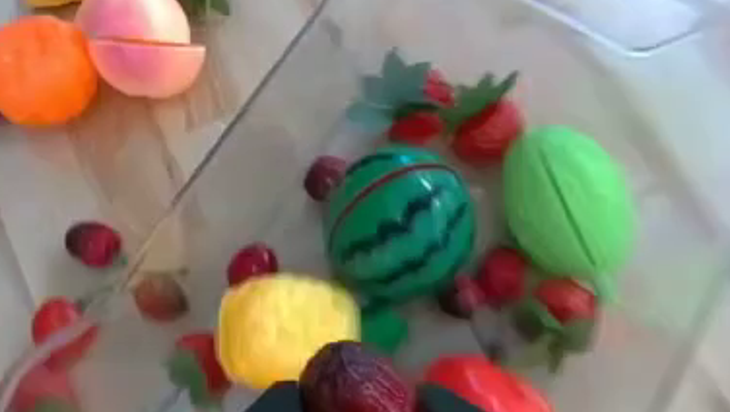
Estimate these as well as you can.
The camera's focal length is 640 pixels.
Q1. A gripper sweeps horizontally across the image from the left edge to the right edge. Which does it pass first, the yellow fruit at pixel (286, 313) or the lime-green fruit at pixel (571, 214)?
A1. the yellow fruit

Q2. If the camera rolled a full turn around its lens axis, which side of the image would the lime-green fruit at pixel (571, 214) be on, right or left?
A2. right

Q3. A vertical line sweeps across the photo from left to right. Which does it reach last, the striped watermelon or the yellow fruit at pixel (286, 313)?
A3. the striped watermelon

